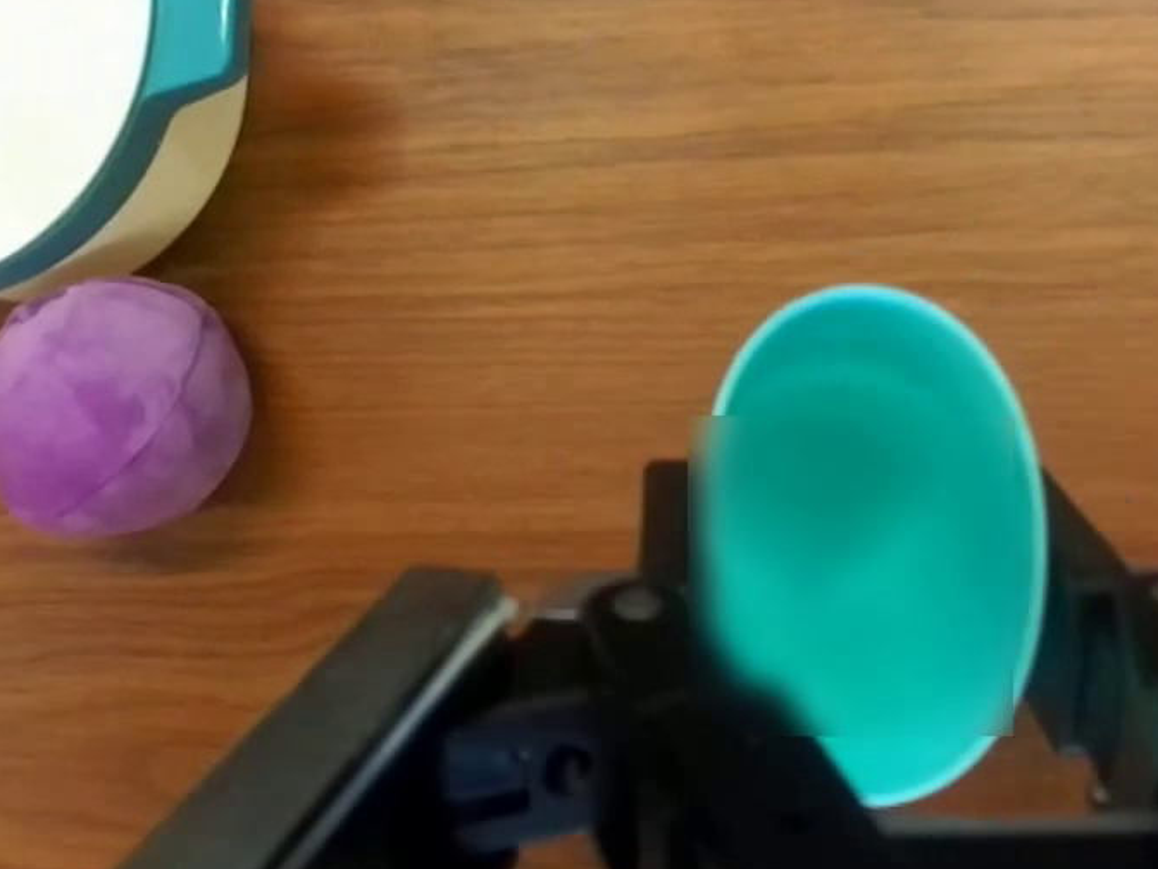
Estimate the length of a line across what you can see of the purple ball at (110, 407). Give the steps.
Physical size ≈ 5.9 cm
Edges: (68, 288), (153, 525)
Size in pixels = √((153 − 68)² + (525 − 288)²) = 252 px
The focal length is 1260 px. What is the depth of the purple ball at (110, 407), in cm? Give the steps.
Depth = focal length × physical size / size in pixels = 1260 × 5.9 / 252 = 29.5 cm
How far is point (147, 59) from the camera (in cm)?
27.6
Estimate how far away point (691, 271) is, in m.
0.320
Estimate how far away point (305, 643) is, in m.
0.338
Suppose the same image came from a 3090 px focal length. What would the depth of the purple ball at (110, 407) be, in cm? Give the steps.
Depth = focal length × physical size / size in pixels = 3090 × 5.9 / 252 = 72.3 cm
